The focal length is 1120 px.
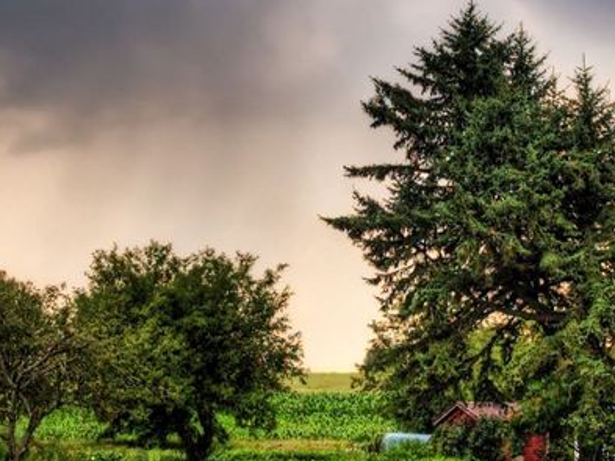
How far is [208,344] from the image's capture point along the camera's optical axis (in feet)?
144

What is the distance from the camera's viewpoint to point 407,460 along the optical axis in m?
45.1

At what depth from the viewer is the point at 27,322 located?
1468 inches

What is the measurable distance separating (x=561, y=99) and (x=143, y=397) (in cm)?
1972

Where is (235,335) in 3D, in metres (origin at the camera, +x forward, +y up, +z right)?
(44.04, -4.18, -2.87)

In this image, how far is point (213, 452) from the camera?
1978 inches

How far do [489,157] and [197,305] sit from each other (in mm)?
12744

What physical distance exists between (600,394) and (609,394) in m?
0.30

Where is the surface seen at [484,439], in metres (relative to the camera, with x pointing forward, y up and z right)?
(42.13, -7.94, 6.63)

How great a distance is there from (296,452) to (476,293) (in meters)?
13.3

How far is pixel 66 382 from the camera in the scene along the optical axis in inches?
1473

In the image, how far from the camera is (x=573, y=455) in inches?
1604

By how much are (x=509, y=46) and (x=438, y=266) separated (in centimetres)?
1283

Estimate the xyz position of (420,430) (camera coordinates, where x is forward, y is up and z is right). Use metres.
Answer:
(51.64, -9.32, 5.19)

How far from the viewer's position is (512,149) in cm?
4328

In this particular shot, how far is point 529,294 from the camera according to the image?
42781 mm

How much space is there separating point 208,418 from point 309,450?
8937mm

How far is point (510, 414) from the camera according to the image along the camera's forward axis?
130 ft
